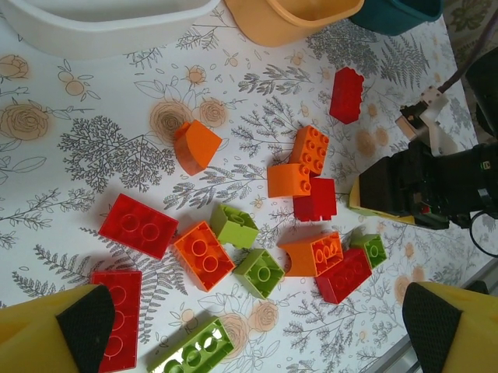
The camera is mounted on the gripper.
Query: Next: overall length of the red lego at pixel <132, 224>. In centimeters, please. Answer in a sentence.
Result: The longest side of the red lego at pixel <132, 224> is approximately 4.7 centimeters.
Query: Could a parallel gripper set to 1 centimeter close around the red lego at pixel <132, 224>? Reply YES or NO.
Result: NO
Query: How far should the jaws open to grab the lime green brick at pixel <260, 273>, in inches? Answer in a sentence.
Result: The true width of the lime green brick at pixel <260, 273> is 1.4 inches.
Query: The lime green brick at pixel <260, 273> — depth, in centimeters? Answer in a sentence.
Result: From the lens, the lime green brick at pixel <260, 273> is about 27.5 centimeters away.
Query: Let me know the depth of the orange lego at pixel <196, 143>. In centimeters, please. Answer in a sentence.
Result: The z-distance from the camera to the orange lego at pixel <196, 143> is 24.2 centimeters.
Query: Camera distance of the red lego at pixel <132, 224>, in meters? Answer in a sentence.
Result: The range from the camera to the red lego at pixel <132, 224> is 0.217 meters.
